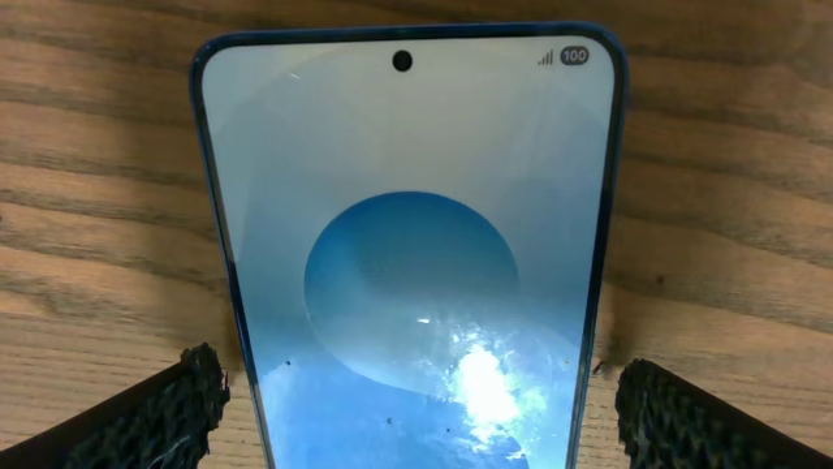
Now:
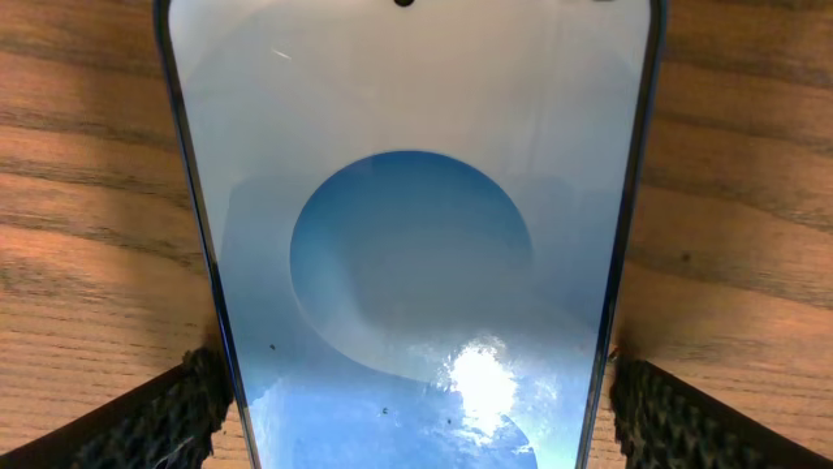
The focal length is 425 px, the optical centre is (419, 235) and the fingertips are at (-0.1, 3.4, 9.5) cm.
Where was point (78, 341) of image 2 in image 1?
[113, 358]
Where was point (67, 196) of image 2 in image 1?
[107, 229]
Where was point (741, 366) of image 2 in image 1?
[716, 378]
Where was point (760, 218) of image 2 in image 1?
[726, 244]
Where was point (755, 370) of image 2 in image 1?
[729, 381]
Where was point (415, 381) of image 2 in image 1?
[416, 393]
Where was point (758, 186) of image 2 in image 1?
[722, 216]
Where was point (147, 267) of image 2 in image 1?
[177, 292]
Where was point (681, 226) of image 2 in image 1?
[655, 251]
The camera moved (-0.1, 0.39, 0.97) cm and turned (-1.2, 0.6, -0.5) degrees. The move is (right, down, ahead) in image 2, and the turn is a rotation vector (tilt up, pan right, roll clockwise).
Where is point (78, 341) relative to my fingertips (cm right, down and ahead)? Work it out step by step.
In image 1: (113, 358)
Lens distortion: small
With the camera's turn undone = (113, 358) rotated by (1.2, -0.6, 0.5) degrees = (107, 347)
Parallax in x = 107 - 78 = 29 px
Pixels from centre = 107 - 419 = -312 px
Depth = (focal length * move right - pixels from centre * move ahead) / parallax = (425 * (-0.1) - (-312) * 0.97) / 29 = (-42.5 - (-302.64)) / 29 = 260.14 / 29 = 9.0 cm
Right of the camera = (x - centre x) * depth / focal length = (78 - 419) * 9.0 / 425 = -7.2 cm
Down from the camera = (y - centre y) * depth / focal length = (341 - 235) * 9.0 / 425 = 2.2 cm
From the fingertips = (right, down, depth) - fingertips = (-7.2, 2.2, 9.0) - (-0.1, 3.4, 9.5) = (-7.1, -1.2, -0.5) cm
Between the fingers? no
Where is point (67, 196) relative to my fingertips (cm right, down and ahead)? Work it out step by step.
In image 1: (107, 229)
Lens distortion: small
With the camera's turn undone = (107, 229) rotated by (1.2, -0.6, 0.5) degrees = (100, 217)
Parallax in x = 100 - 67 = 33 px
Pixels from centre = 100 - 419 = -319 px
Depth = (focal length * move right - pixels from centre * move ahead) / parallax = (425 * (-0.1) - (-319) * 0.97) / 33 = (-42.5 - (-309.43)) / 33 = 266.93 / 33 = 8.1 cm
Right of the camera = (x - centre x) * depth / focal length = (67 - 419) * 8.1 / 425 = -6.7 cm
Down from the camera = (y - centre y) * depth / focal length = (196 - 235) * 8.1 / 425 = -0.7 cm
From the fingertips = (right, down, depth) - fingertips = (-6.7, -0.7, 8.1) - (-0.1, 3.4, 9.5) = (-6.6, -4.1, -1.4) cm
Between the fingers? no
